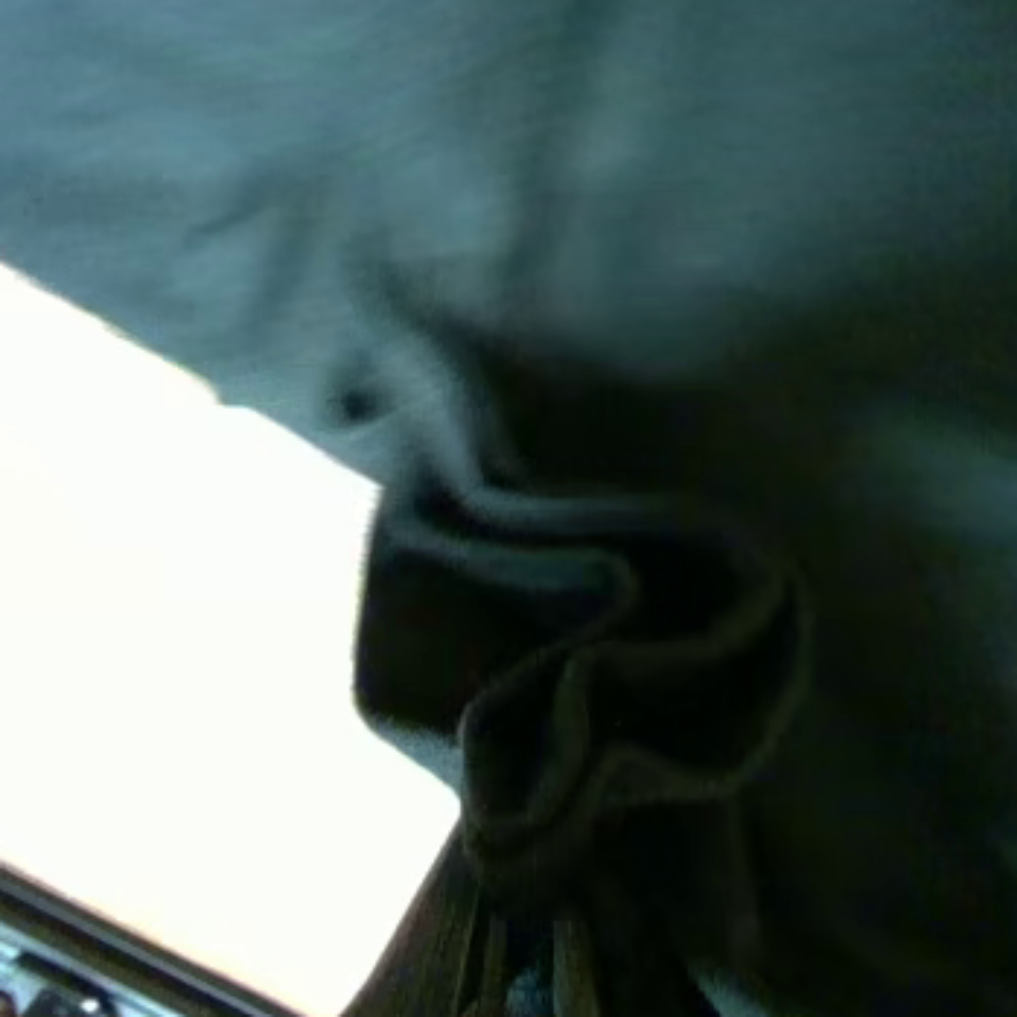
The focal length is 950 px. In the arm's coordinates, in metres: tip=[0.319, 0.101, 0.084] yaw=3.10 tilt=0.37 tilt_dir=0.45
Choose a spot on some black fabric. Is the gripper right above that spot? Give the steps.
Black fabric: at (881, 319)
Where the gripper would land: (694, 444)
Error right in the picture ≈ 0.026 m
Error up in the picture ≈ 0.026 m
Picture right, in the arm's axes = (cos(yaw), sin(yaw)) = (cos(3.10), sin(3.10)) = (-0.999, 0.042)
Picture up, in the arm's axes = (-sin(yaw), cos(yaw)) = (-0.042, -0.999)
Move = error right * picture right + error up * picture up = 0.026 * (-0.999, 0.042) + 0.026 * (-0.042, -0.999) = (-0.027, -0.025) m
Target = tip + move = (0.319, 0.101) + (-0.027, -0.025) = (0.292, 0.076) m
Length of the move = sqrt((-0.027)^2 + (-0.025)^2) = 0.037 m
Lined up (within 0.02 m)? 0.037 >= 0.02, so no
